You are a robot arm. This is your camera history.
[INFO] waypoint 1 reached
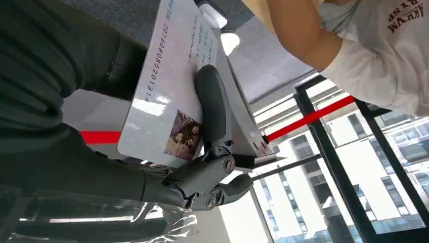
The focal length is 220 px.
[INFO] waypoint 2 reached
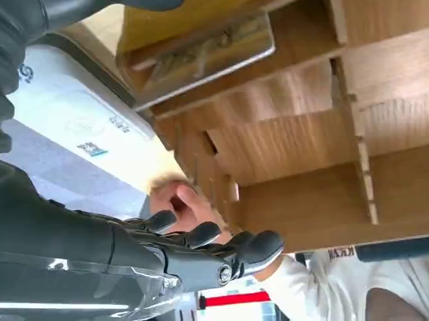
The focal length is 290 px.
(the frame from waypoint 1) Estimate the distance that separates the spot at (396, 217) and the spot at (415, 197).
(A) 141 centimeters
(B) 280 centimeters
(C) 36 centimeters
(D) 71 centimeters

C

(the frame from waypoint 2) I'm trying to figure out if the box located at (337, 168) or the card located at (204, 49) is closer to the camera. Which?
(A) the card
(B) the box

A

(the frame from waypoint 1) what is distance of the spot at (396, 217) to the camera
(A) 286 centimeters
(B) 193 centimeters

A

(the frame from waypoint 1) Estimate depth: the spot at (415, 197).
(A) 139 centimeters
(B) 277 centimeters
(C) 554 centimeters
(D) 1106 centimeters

B

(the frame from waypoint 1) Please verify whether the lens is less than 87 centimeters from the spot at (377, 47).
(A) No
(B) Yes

B

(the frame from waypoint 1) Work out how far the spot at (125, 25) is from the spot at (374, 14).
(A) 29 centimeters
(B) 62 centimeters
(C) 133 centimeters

C

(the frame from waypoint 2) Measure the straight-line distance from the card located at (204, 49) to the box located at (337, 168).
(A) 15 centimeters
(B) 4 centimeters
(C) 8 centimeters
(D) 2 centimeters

A

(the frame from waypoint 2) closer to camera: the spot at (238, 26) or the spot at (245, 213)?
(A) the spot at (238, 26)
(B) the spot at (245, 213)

A

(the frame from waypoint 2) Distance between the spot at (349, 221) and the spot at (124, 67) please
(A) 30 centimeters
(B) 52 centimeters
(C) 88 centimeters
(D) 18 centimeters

D

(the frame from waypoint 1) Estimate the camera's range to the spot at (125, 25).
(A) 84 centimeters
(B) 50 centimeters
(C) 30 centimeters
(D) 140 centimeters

D

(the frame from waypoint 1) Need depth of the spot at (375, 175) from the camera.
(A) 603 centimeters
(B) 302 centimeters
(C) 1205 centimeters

B

